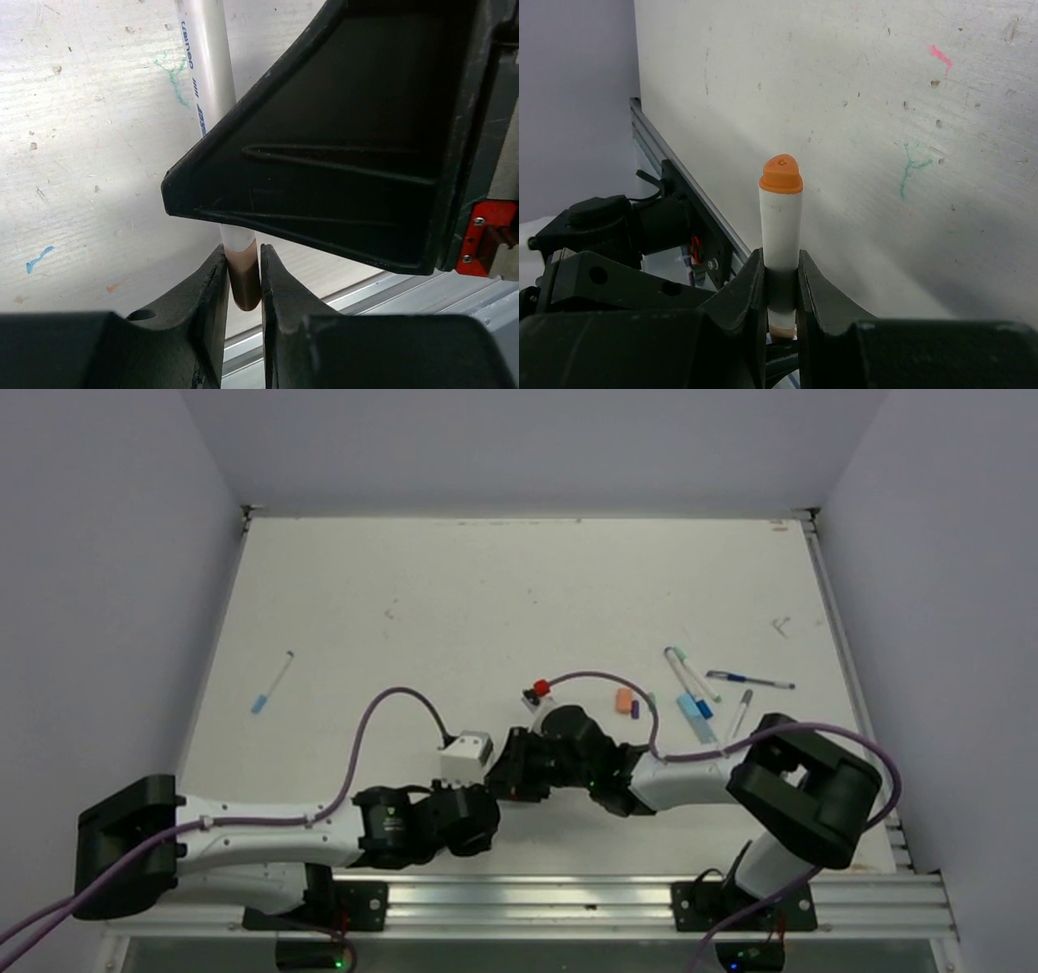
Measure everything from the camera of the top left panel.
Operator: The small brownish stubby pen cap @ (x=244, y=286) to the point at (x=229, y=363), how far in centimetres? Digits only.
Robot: 9.4
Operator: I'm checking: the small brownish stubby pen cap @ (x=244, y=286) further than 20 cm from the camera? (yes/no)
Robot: No.
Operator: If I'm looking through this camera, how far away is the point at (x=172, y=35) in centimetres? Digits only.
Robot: 15.4
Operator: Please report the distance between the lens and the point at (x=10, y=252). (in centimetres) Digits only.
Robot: 14.6
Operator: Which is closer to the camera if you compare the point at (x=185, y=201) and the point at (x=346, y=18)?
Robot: point at (x=346, y=18)
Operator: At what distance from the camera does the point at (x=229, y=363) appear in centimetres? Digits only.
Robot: 18.9
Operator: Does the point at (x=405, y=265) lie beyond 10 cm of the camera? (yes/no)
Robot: No.
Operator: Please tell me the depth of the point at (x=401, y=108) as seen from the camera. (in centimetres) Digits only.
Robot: 6.8
